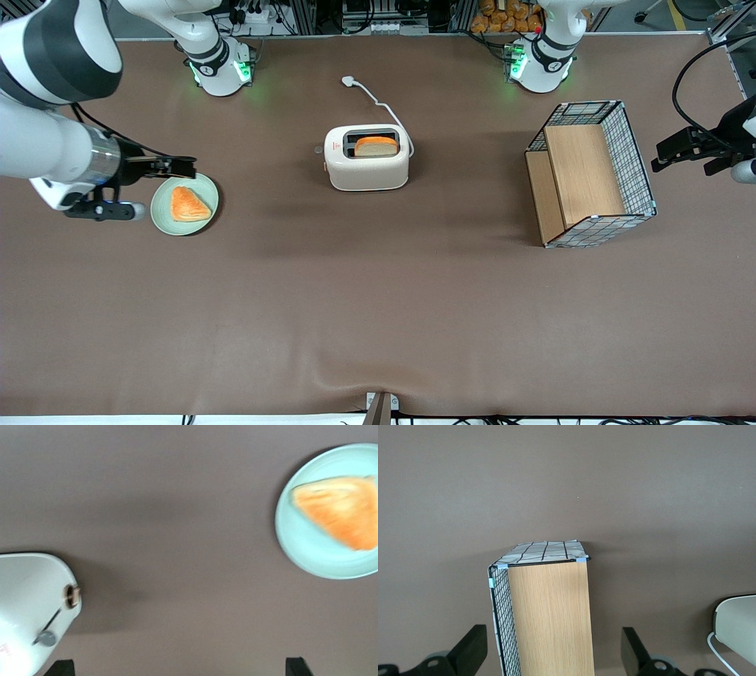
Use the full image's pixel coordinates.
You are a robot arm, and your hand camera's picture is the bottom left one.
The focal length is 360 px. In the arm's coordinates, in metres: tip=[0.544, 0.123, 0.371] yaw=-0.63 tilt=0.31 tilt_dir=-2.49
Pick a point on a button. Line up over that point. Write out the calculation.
Button: pixel (46, 637)
Spot straight below the gripper: (223, 460)
Offset right in the picture ≈ -0.223 m
Offset up in the picture ≈ -0.198 m
Picture right, in the arm's axes = (cos(yaw), sin(yaw)) = (cos(-0.63), sin(-0.63)) = (0.808, -0.589)
Picture up, in the arm's axes = (-sin(yaw), cos(yaw)) = (0.589, 0.808)
Move = offset right × picture right + offset up × picture up = -0.223 × (0.808, -0.589) + (-0.198) × (0.589, 0.808) = (-0.297, -0.029) m
Goal = tip + move = (0.544, 0.123) + (-0.297, -0.029) = (0.247, 0.094) m
Length of the move = √((-0.297)² + (-0.029)²) = 0.298 m
Lined up already (within 0.02 m)? 0.298 ≥ 0.02, so no
